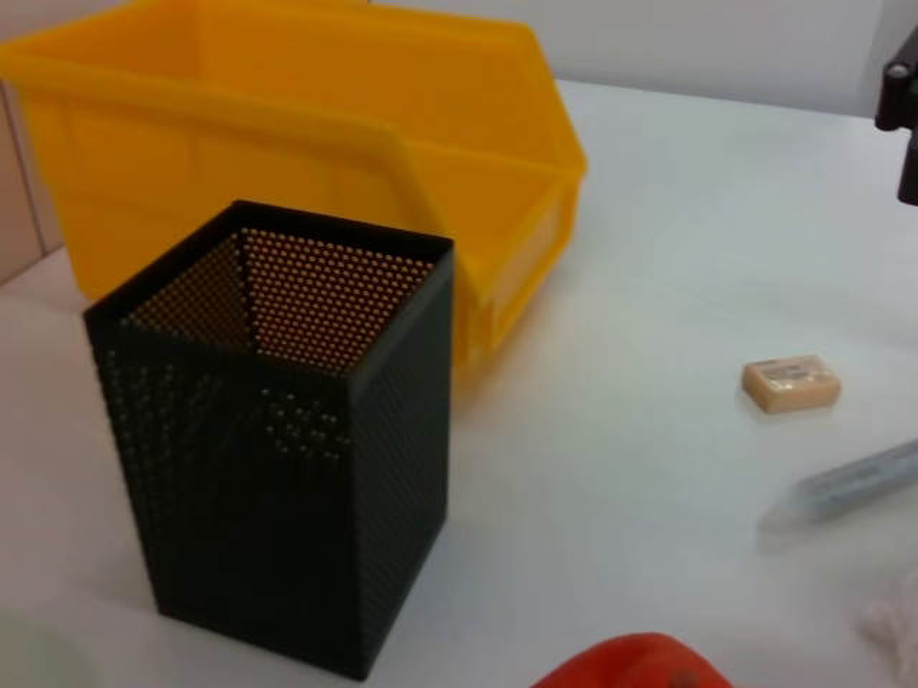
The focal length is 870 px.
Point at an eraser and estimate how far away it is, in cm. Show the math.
Position in the image: (792, 383)
Edge pixels: (787, 357), (794, 409)
Size in pixels = √((794 − 787)² + (409 − 357)²) = 52 px
Actual size ≈ 2.3 cm
Distance = focal length × actual size ÷ size in pixels = 870 × 2.3 ÷ 52 = 38.5 cm
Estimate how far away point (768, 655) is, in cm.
26.3
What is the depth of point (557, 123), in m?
0.405
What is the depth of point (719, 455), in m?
0.339
